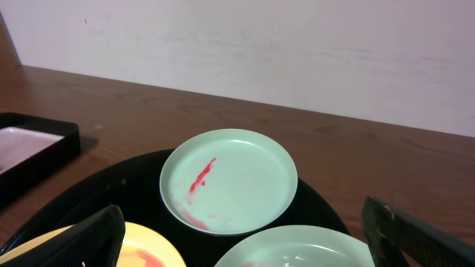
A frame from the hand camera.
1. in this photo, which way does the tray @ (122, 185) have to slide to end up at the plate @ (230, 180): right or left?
Right.
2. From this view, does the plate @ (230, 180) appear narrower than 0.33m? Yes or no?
Yes.
